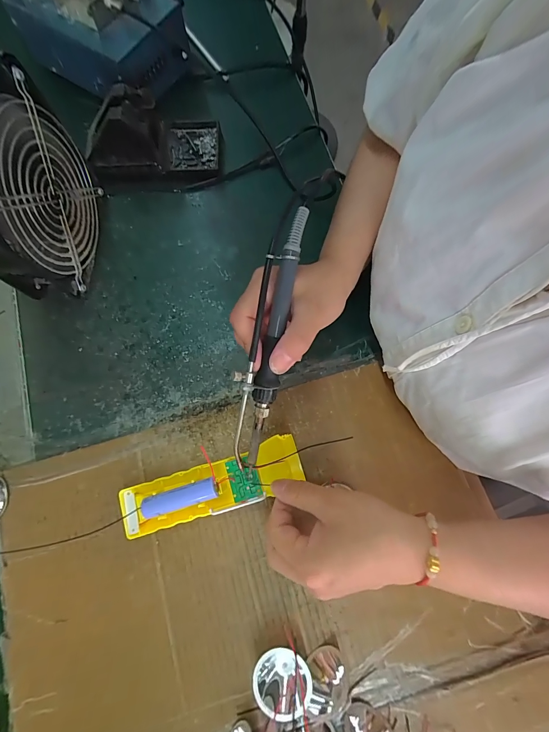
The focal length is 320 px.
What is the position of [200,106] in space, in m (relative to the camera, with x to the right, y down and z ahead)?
(-0.091, -0.320, 0.398)

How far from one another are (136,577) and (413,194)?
1.237 feet

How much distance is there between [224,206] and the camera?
1.219 ft

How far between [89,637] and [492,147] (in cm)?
44.9

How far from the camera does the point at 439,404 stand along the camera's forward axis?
0.250 meters

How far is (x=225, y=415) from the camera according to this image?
315 mm

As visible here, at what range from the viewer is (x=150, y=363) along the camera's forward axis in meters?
0.331

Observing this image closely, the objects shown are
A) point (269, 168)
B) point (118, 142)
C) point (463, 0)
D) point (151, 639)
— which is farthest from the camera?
point (269, 168)

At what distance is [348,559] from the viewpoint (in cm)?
20.7

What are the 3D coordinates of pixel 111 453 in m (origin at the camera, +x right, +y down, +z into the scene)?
(-0.153, 0.082, 0.301)

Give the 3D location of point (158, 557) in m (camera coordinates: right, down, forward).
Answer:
(-0.102, 0.169, 0.283)

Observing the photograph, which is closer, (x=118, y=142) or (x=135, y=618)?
(x=135, y=618)

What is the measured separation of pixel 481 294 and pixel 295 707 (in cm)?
31.9

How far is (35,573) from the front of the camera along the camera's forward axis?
27.3cm

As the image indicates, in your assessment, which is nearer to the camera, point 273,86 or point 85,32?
point 85,32

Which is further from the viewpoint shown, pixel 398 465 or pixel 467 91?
pixel 398 465

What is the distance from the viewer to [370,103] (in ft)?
0.891

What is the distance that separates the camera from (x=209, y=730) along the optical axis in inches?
9.86

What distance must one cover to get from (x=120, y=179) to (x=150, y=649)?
45.6cm

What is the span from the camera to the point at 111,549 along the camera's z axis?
282 millimetres

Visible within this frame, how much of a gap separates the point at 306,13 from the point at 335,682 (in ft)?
3.882

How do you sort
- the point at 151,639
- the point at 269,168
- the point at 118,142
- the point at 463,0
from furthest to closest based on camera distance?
the point at 269,168 → the point at 118,142 → the point at 151,639 → the point at 463,0

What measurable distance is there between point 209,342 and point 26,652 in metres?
0.299
